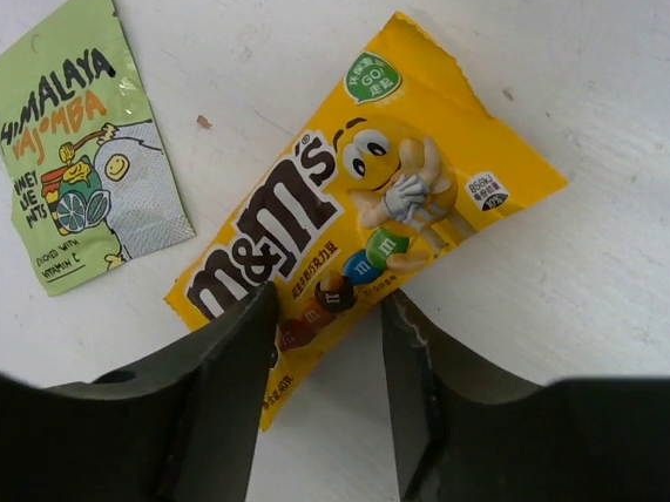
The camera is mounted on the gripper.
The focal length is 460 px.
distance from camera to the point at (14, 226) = 21 centimeters.
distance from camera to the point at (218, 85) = 16 centimeters.
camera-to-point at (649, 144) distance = 12 centimeters.
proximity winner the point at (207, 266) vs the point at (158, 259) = The point at (207, 266).
